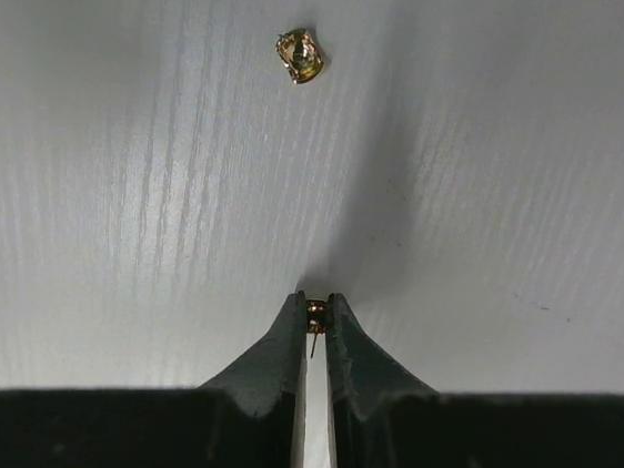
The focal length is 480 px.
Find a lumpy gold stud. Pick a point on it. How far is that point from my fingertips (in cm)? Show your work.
Where the fingertips would meet: pixel (316, 303), depth ≈ 15.0 cm
Lumpy gold stud: pixel (295, 47), depth ≈ 12.1 cm
Forward = object depth − fingertip depth = 12.1 − 15.0 = -2.9 cm
Right of the fingertips ≈ -0.5 cm
Down from the fingertips ≈ -6.8 cm
Straight-line distance = √(forward² + right² + down²) = √((-2.9)² + (-0.5)² + (-6.8)²) = 7.4 cm
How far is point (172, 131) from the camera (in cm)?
13.3
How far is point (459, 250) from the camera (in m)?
0.14
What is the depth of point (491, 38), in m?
0.12
